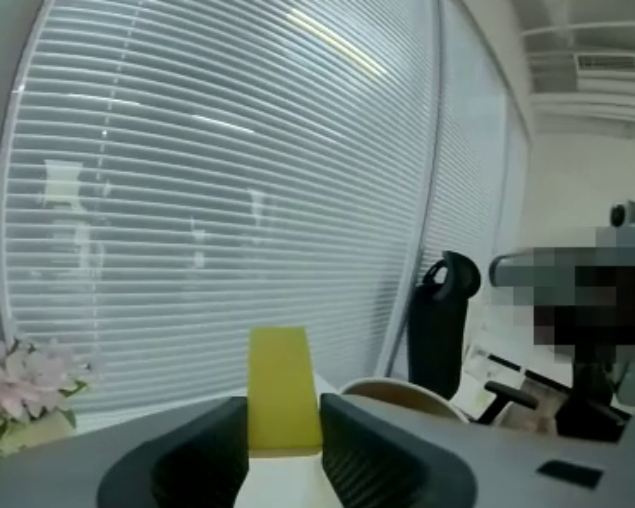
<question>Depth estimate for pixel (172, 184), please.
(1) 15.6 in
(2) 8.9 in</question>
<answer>1</answer>
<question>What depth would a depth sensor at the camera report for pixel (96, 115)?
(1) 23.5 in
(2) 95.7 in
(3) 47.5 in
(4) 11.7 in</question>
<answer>4</answer>
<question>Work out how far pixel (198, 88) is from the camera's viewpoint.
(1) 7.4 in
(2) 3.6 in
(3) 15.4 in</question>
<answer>3</answer>
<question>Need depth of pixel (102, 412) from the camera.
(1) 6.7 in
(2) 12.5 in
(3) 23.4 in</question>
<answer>2</answer>
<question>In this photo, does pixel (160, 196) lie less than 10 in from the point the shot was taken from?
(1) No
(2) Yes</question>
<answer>1</answer>
